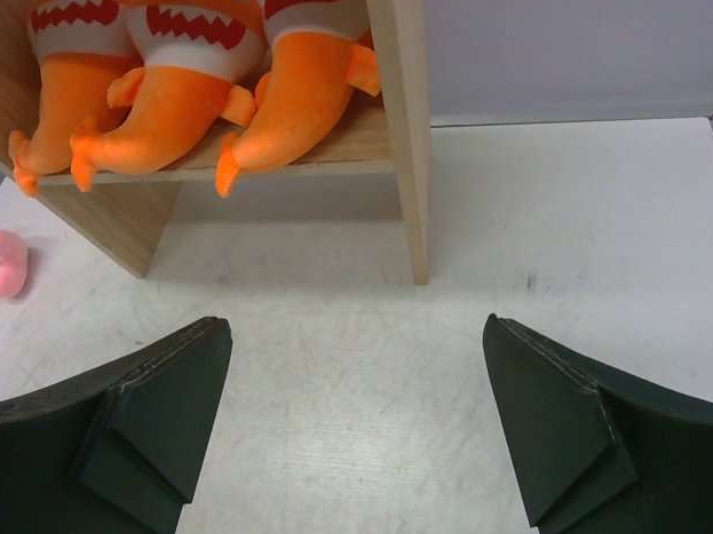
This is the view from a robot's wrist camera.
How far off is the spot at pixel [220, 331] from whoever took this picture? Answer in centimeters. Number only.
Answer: 14.1
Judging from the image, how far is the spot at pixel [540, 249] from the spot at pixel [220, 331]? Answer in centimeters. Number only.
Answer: 46.9
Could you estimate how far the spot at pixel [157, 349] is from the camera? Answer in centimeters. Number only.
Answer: 10.9
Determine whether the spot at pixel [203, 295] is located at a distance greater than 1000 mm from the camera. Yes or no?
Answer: no
